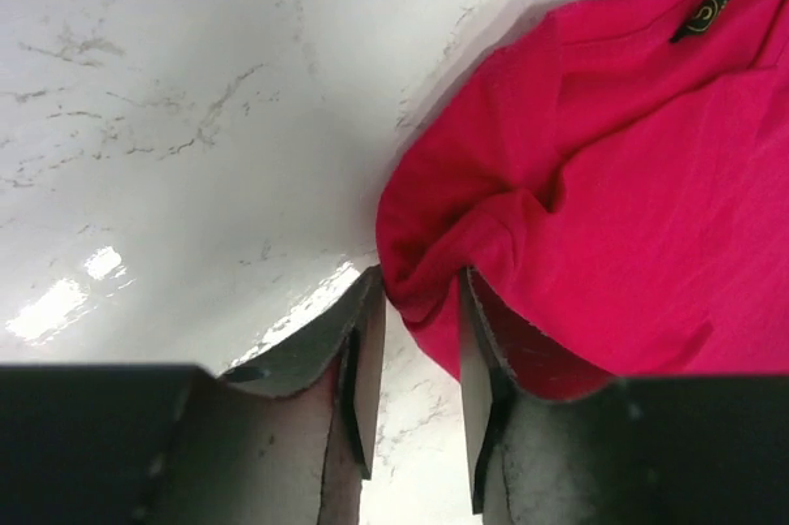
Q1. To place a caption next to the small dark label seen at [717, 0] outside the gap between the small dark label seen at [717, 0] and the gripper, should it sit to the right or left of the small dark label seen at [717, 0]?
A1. Right

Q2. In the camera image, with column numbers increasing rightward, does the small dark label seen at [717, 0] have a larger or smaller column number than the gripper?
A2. Larger

